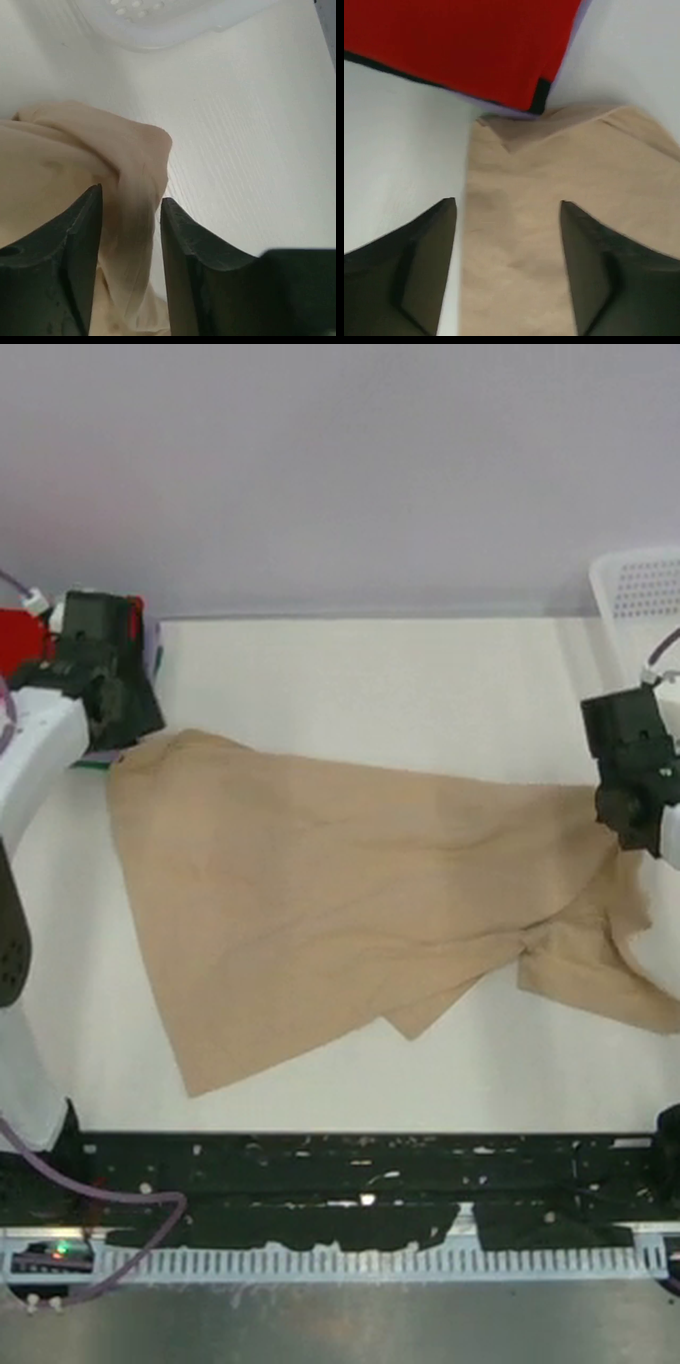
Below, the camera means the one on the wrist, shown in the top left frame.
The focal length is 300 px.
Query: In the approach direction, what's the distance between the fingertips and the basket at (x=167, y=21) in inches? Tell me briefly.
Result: About 7.6 inches along the axis.
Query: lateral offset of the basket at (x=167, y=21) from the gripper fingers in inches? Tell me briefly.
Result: 1.2 inches right or so.
